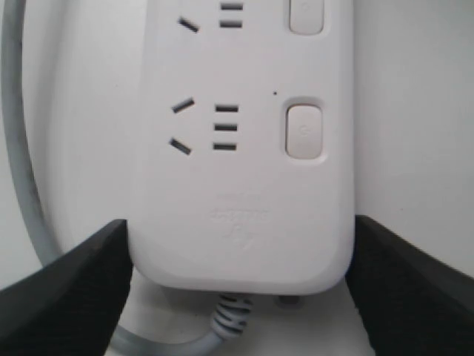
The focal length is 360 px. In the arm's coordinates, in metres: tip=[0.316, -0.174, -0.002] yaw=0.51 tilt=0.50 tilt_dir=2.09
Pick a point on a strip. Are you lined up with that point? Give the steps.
Strip: at (245, 185)
Going straight down, the gripper lands at: (240, 258)
Error right in the picture ≈ 0.001 m
Error up in the picture ≈ 0.024 m
Picture right, in the arm's axes = (cos(yaw), sin(yaw)) = (cos(0.51), sin(0.51)) = (0.873, 0.488)
Picture up, in the arm's axes = (-sin(yaw), cos(yaw)) = (-0.488, 0.873)
Move = error right × picture right + error up × picture up = 0.001 × (0.873, 0.488) + 0.024 × (-0.488, 0.873) = (-0.011, 0.021) m
Target = tip + move = (0.316, -0.174) + (-0.011, 0.021) = (0.305, -0.153) m
Distance to move = √((-0.011)² + 0.021²) = 0.024 m
Lined up (within 0.02 m)? 0.024 ≥ 0.02, so no
